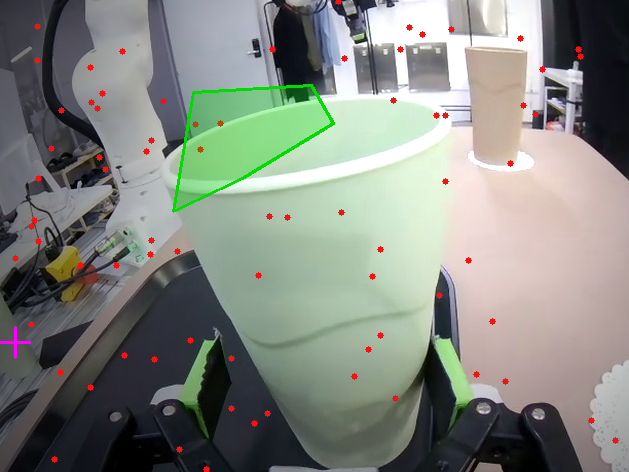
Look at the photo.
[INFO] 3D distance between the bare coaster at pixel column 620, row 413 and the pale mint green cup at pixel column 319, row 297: 207 mm
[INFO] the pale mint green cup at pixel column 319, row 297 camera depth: 83 mm
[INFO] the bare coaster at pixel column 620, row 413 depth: 145 mm
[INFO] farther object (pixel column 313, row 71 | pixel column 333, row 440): pixel column 313, row 71
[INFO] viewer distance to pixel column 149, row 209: 596 mm
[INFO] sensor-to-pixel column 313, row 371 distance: 101 mm
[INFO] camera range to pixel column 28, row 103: 2139 mm
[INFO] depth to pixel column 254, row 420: 193 mm
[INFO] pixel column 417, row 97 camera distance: 3514 mm
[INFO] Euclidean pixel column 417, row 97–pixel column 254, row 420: 3805 mm
